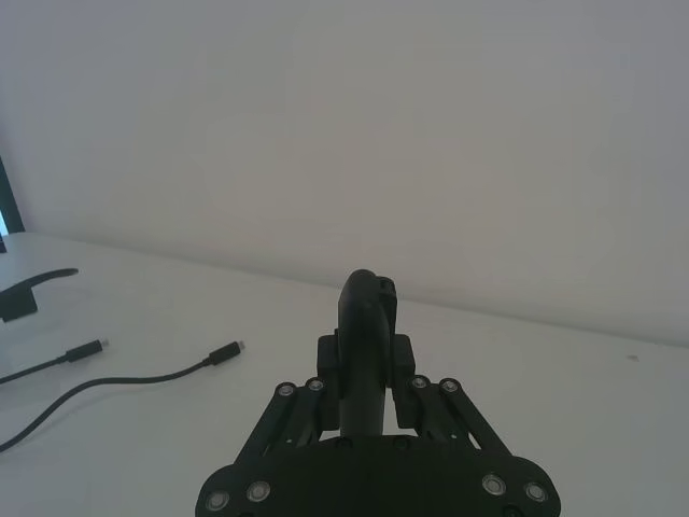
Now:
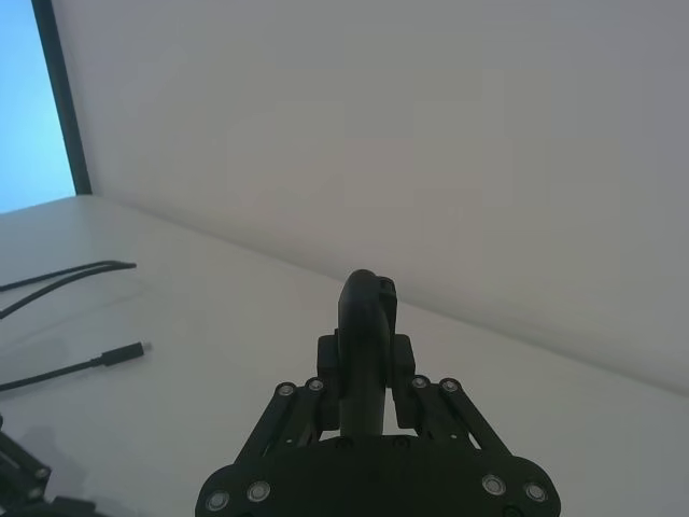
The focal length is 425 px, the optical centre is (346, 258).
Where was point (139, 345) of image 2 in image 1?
[97, 342]
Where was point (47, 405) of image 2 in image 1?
[22, 397]
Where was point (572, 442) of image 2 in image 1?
[441, 362]
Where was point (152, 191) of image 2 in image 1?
[87, 221]
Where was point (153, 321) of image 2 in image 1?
[105, 326]
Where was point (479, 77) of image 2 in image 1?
[349, 101]
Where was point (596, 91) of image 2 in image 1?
[431, 106]
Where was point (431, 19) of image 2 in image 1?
[307, 60]
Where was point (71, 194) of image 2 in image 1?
[5, 233]
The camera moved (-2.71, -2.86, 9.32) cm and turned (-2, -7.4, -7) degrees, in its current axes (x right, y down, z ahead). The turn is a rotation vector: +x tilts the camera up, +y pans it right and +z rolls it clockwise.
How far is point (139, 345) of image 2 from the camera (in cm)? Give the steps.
Match in image 1: (97, 342)
Lens distortion: small
Corrected for the turn = (97, 342) rotated by (2, 7.4, 7) degrees = (160, 296)
Disparity in y = 296 - 345 = -49 px
Pixels from centre = 296 - 258 = 38 px
Depth = (focal length · move down - pixels from centre · move ahead) / disparity = (425 · (-2.86) - 38 · 9.32) / (-49) = (-1215.5 - 354.16) / (-49) = -1569.66 / (-49) = 32.0 cm
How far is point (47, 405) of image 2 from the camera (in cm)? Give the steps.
Match in image 1: (22, 397)
Lens distortion: small
Corrected for the turn = (22, 397) rotated by (2, 7.4, 7) degrees = (92, 336)
Disparity in y = 336 - 405 = -69 px
Pixels from centre = 336 - 258 = 78 px
Depth = (focal length · move down - pixels from centre · move ahead) / disparity = (425 · (-2.86) - 78 · 9.32) / (-69) = (-1215.5 - 726.96) / (-69) = -1942.46 / (-69) = 28.2 cm
